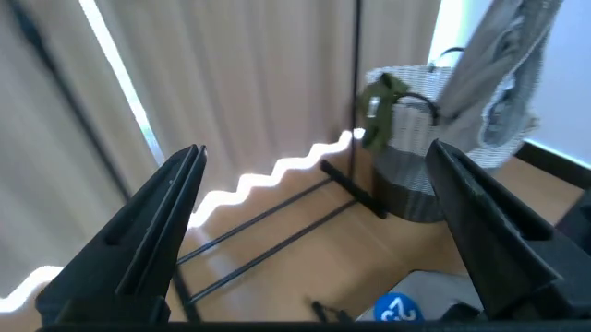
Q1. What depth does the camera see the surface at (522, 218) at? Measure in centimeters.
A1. Approximately 13.2 centimeters

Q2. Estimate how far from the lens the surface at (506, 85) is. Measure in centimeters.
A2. Approximately 49.6 centimeters

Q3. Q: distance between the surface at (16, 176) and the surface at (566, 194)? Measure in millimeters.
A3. Approximately 1789 millimeters

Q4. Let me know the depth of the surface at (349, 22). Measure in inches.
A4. Approximately 44.6 inches

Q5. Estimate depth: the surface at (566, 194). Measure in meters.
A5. Approximately 1.106 meters

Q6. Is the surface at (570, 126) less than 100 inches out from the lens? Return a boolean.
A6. True

